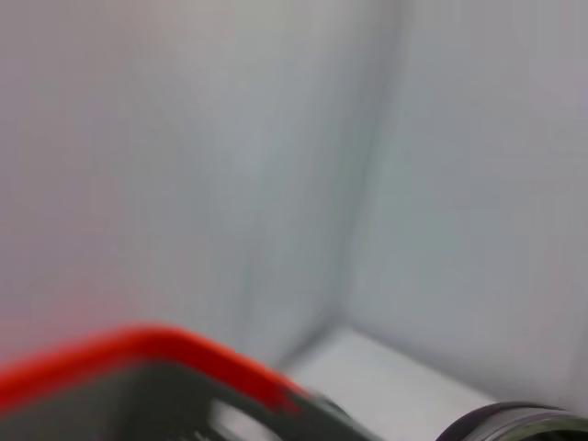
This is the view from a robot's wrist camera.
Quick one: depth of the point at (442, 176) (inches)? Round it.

Close to 35 inches.

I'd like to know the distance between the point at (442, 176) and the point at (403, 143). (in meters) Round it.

Estimated: 0.08 meters.

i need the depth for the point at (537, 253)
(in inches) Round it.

Looks like 34 inches.

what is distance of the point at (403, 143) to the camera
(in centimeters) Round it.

Approximately 92 centimeters.

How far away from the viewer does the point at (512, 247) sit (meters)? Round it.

That's 0.87 meters.

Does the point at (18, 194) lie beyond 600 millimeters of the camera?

nope

